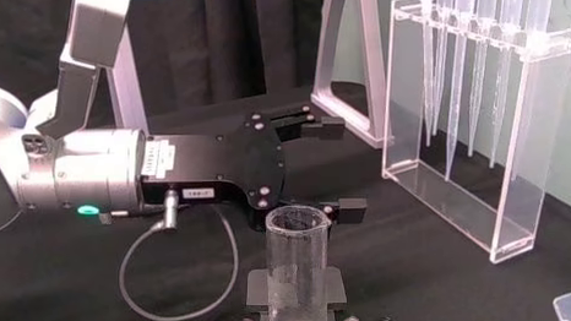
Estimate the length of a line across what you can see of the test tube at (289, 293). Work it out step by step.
Physical size ≈ 1.7 cm
Endpoints: (268, 293), (325, 293)
Apparent size = 325 − 268 = 57 px
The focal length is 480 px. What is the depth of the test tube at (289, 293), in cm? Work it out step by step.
Depth = focal length × physical size ÷ apparent size = 480 × 1.7 ÷ 57 = 14.3 cm
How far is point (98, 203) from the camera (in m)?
0.318
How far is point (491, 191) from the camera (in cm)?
48.1
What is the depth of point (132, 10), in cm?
104.3
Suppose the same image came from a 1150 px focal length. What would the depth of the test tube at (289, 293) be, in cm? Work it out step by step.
Depth = focal length × physical size ÷ apparent size = 1150 × 1.7 ÷ 57 = 34.3 cm
